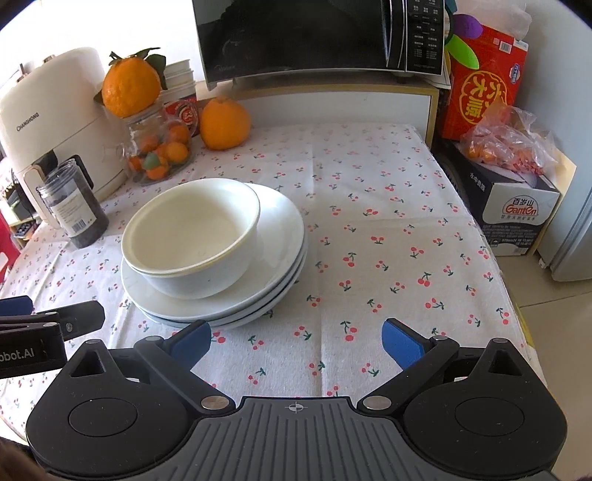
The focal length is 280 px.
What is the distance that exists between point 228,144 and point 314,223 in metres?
0.255

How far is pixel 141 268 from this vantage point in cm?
16.7

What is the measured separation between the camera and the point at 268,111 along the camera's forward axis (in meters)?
0.515

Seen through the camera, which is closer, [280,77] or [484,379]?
[484,379]

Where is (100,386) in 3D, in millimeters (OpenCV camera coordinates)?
(-51, 34, 52)

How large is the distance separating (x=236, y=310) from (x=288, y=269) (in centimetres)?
4.9

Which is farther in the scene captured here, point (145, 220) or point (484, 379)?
point (145, 220)

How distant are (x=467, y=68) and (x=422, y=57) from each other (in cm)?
23.2

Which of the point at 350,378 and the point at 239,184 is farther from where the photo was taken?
the point at 239,184

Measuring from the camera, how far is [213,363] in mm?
204

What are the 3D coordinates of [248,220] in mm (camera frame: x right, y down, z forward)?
(-37, -26, 206)

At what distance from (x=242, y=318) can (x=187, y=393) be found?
0.138m

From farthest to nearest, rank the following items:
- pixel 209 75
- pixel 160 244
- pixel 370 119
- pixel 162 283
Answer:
pixel 370 119
pixel 209 75
pixel 160 244
pixel 162 283

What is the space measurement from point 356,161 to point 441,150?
0.478 meters

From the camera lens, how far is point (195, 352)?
0.350 feet

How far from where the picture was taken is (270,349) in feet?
0.688

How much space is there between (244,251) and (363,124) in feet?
1.463

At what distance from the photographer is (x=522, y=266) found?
597 millimetres

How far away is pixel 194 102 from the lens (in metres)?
0.457

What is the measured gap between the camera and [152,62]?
0.319 meters

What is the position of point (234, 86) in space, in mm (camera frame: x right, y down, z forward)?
(-139, -370, 515)

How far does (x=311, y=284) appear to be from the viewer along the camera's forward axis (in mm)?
252

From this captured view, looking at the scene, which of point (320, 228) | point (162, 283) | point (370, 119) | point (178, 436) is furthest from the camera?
point (370, 119)
